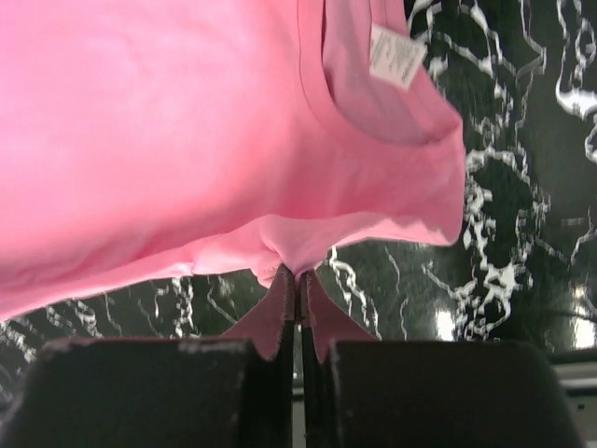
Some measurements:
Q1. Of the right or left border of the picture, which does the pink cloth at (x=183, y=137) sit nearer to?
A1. Left.

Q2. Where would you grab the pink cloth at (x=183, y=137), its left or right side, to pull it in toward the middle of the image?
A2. Right.

